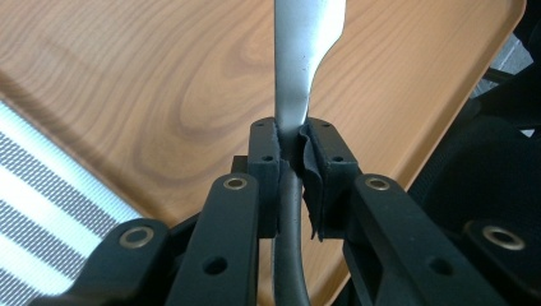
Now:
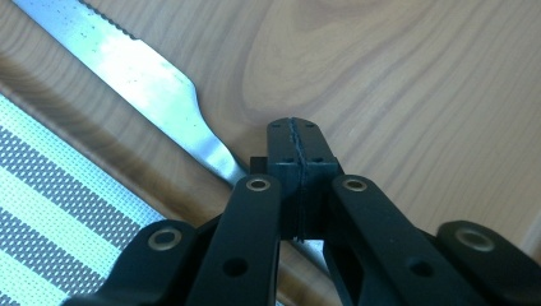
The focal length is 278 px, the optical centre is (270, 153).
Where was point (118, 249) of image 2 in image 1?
[73, 217]
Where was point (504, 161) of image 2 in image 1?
hidden
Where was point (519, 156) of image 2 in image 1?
hidden
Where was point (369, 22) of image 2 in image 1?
[272, 77]
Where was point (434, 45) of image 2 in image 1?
[312, 97]
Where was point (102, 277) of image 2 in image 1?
[58, 237]
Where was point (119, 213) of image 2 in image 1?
[77, 191]
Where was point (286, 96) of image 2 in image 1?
[211, 120]
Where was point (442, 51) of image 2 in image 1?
[317, 102]
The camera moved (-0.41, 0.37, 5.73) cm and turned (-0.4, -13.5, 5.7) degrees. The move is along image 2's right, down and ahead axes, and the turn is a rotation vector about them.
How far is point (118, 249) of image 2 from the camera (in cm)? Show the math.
Match in image 1: (73, 217)
Lens distortion: small
With the camera's turn undone = (73, 217) rotated by (0.4, 13.5, -5.7) degrees = (165, 221)
Shift in x = 165 − 118 = 47 px
Pixels from centre = 165 − 270 = -105 px
Depth = (focal length × move right − pixels from centre × move ahead) / shift = (278 × (-0.41) − (-105) × 5.73) / 47 = (-113.98 − (-601.65)) / 47 = 487.67 / 47 = 10.4 cm
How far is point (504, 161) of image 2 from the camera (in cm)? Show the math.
Match in image 1: hidden, so can't triangulate
Depth by eye ≈ 12.7 cm
